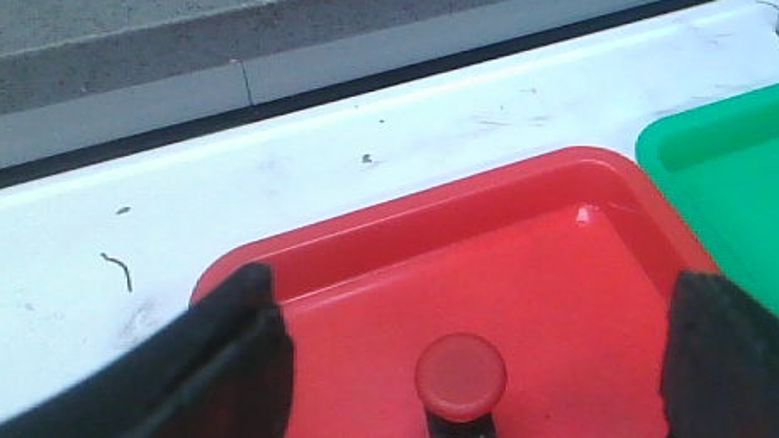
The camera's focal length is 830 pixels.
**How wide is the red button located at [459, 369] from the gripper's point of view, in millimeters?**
About 37 mm

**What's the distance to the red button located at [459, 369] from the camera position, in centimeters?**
About 34.5 cm

